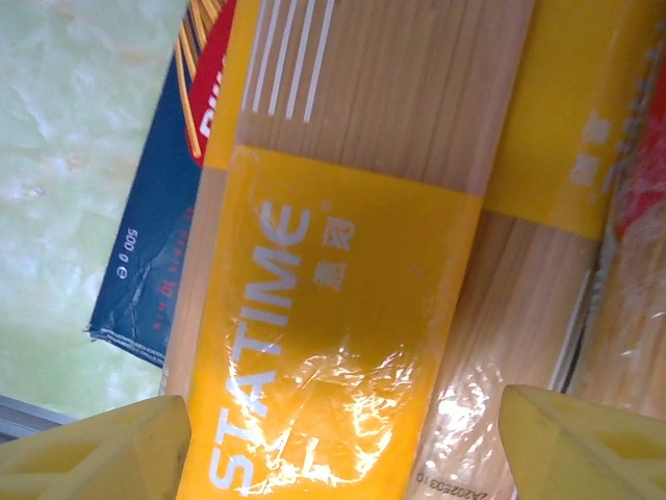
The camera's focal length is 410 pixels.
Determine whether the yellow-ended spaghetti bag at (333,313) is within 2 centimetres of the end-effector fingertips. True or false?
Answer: False
